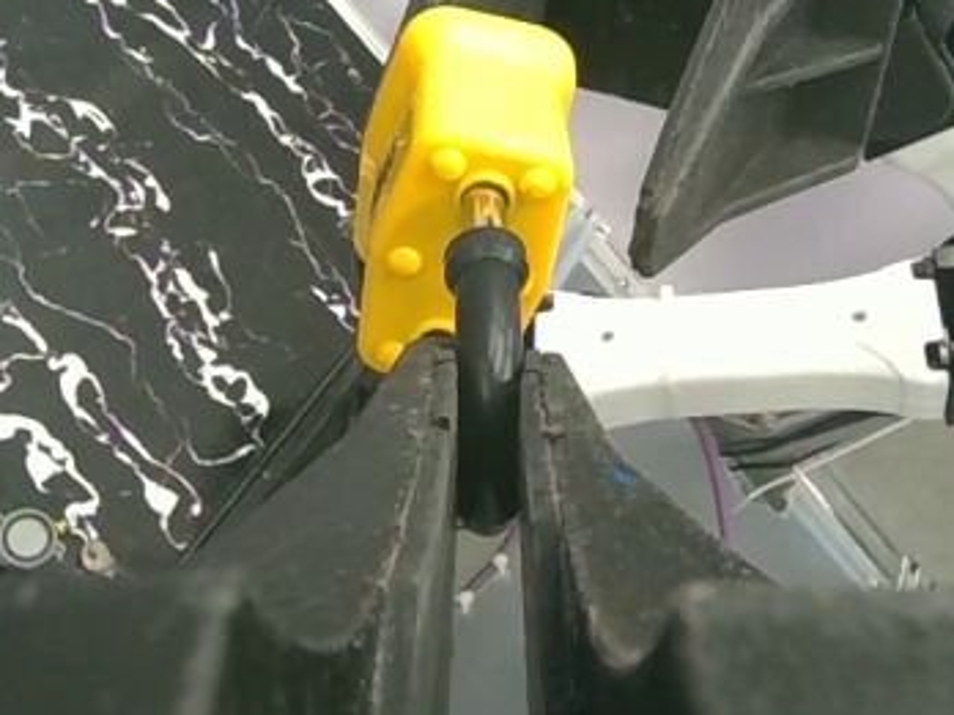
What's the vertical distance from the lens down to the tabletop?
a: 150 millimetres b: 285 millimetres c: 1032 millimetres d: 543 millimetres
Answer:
d
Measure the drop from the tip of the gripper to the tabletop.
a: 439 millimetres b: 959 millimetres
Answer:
a
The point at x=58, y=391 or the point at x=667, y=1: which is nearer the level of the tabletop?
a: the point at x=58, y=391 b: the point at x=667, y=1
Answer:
a
